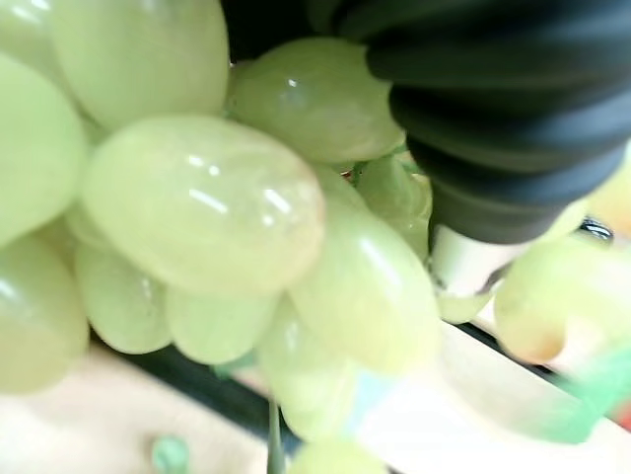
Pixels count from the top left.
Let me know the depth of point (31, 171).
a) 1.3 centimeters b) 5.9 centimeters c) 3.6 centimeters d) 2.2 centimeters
b
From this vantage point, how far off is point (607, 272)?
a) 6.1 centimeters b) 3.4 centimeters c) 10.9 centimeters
c
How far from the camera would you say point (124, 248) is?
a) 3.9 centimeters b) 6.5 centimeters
b
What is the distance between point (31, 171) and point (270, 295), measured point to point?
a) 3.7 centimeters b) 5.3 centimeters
b
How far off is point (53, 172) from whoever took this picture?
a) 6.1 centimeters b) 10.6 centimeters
a
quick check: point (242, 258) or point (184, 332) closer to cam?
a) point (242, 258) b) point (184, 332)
a
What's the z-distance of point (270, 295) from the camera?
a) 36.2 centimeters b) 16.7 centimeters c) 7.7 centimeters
c
